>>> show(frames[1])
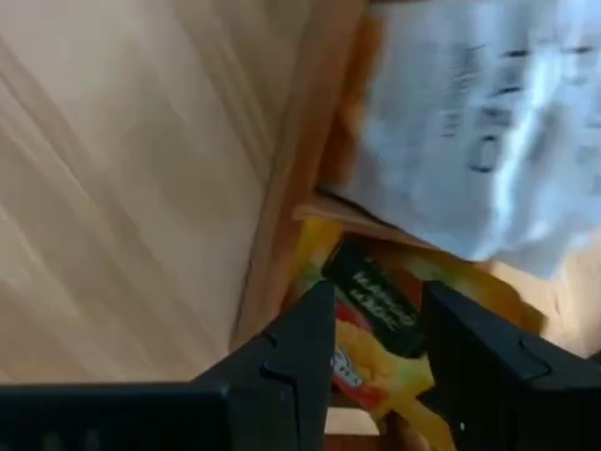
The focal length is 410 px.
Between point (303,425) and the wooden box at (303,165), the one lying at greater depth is the wooden box at (303,165).
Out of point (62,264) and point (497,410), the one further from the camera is point (62,264).
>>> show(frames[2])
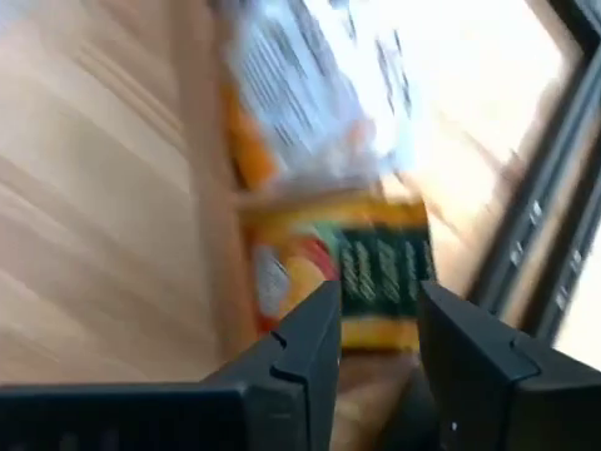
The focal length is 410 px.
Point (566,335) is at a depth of 30 centimetres.
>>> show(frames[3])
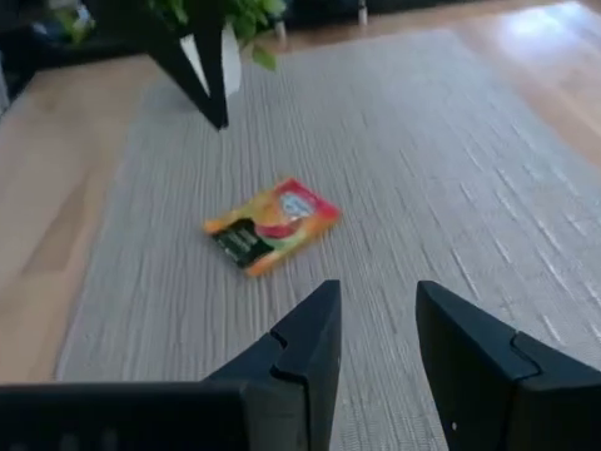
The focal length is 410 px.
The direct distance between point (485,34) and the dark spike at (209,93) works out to 38 centimetres.
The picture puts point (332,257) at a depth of 26 centimetres.
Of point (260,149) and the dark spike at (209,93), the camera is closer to the dark spike at (209,93).
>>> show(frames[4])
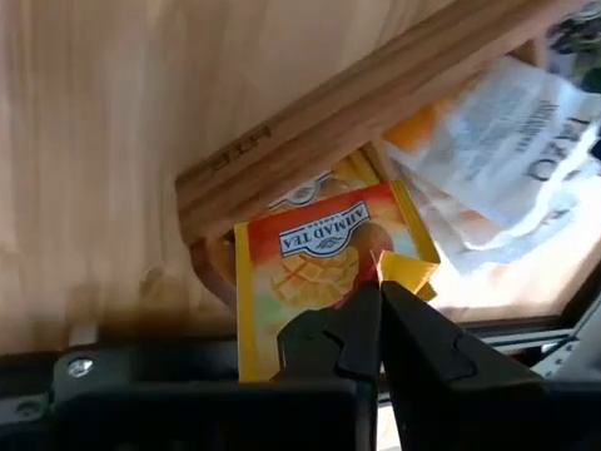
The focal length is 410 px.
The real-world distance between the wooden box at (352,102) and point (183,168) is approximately 8 centimetres.
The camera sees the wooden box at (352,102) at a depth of 17 centimetres.
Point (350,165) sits 17 centimetres from the camera.
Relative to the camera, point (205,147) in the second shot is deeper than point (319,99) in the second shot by 3 centimetres.
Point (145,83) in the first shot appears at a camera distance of 16 centimetres.
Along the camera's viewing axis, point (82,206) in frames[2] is 20 centimetres out.
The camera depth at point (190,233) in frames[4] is 17 centimetres.
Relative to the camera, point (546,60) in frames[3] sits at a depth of 40 centimetres.
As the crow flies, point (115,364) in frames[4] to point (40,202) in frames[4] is 9 centimetres.
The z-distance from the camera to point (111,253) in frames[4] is 20 centimetres.
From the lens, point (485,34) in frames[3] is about 46 centimetres away.
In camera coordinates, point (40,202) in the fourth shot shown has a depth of 18 centimetres.
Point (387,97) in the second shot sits 18 centimetres from the camera.
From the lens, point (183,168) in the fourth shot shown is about 19 centimetres away.
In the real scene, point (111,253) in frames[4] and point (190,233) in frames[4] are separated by 6 centimetres, point to point.
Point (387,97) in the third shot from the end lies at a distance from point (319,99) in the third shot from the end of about 3 centimetres.
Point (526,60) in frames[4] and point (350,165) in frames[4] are 9 centimetres apart.
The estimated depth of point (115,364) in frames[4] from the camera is 22 centimetres.
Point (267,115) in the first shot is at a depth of 16 centimetres.
